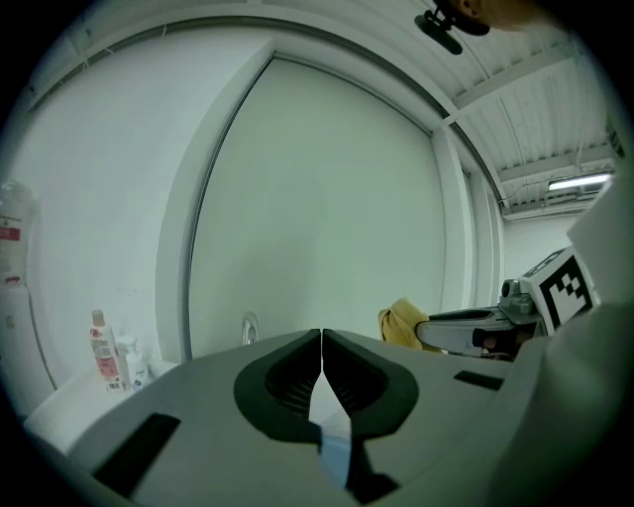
How far off is the spot at column 224, row 233 from whoever took this picture (millimeters)? Return JSON.
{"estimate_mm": 463}
Which is farther from the spot the photo was taken from, the spot at column 421, row 299 or the spot at column 296, row 174? Return JSON.
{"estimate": "spot at column 421, row 299"}
Distance of the spot at column 253, row 173 from the lens (millimeters)? Return JSON.
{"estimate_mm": 504}
How far from the camera would you say the spot at column 405, row 163 is (millimeters)? Return JSON.
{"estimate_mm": 862}
Along the viewing direction, how far away is the spot at column 391, row 280 (millimeters)? Return JSON.
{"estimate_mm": 735}
Depth to the spot at column 264, row 227, please. In millimeters, please. Return JSON.
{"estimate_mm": 515}
